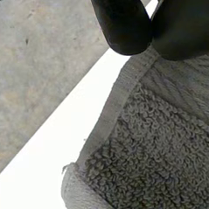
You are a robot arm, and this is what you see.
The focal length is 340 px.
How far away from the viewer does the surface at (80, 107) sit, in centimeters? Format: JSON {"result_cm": 45.8}
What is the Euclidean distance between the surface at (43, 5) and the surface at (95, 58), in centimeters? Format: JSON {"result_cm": 11.3}
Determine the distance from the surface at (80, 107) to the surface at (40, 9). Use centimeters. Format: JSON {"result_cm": 16.8}
